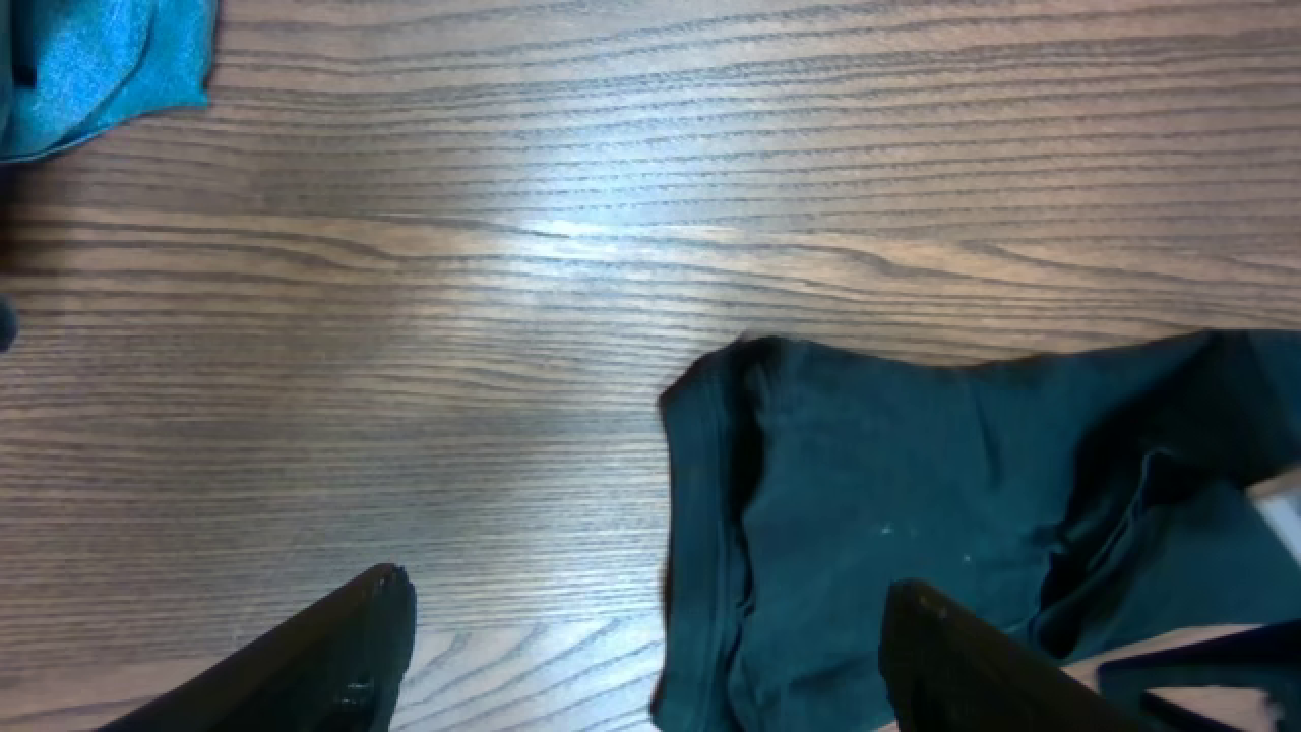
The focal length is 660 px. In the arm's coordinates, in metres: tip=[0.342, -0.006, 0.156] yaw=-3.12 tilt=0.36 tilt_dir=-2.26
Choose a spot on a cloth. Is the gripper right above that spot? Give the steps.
Cloth: at (1027, 480)
Spot straight below the gripper: (546, 378)
Error right in the image ≈ 0.211 m
Error up in the image ≈ -0.053 m
Image right, in the arm's axes = (cos(yaw), sin(yaw)) = (cos(-3.12), sin(-3.12)) = (-1.000, -0.022)
Image up, in the arm's axes = (-sin(yaw), cos(yaw)) = (0.022, -1.000)
Move = error right × image right + error up × image up = 0.211 × (-1.000, -0.022) + (-0.053) × (0.022, -1.000) = (-0.212, 0.048) m
New position = tip + move = (0.342, -0.006) + (-0.212, 0.048) = (0.130, 0.042) m
Length of the move = √((-0.212)² + 0.048²) = 0.217 m
Lined up (within 0.02 m)? 0.217 ≥ 0.02, so no
